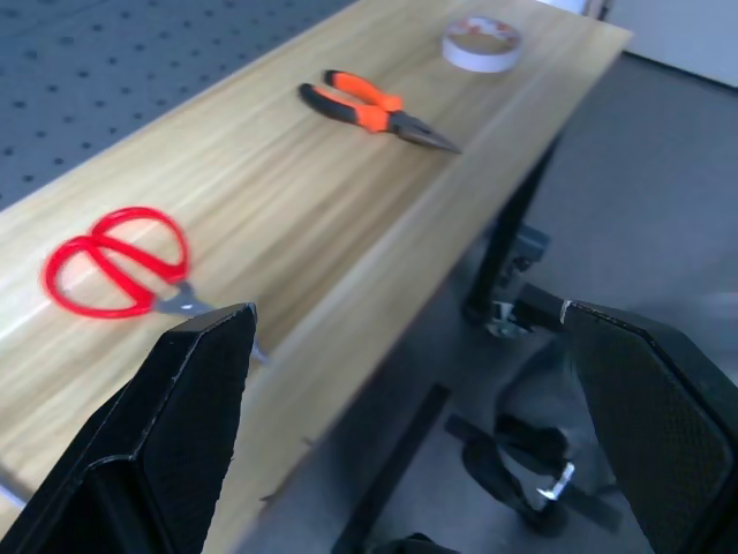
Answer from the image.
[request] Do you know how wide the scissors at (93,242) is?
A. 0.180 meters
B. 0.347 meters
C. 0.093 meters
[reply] C
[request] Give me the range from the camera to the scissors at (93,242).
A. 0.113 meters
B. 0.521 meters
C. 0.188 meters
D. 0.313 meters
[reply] D
